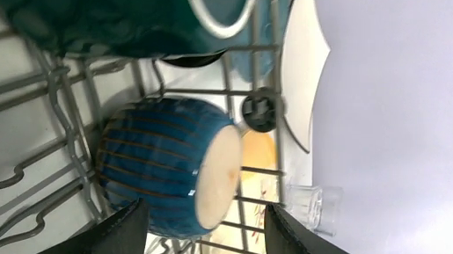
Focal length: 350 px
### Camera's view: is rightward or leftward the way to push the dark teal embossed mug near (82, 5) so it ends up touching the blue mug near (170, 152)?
rightward

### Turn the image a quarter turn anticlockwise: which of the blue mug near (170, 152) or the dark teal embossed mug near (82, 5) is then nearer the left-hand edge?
the dark teal embossed mug

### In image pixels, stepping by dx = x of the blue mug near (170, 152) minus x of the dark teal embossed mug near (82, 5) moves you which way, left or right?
right

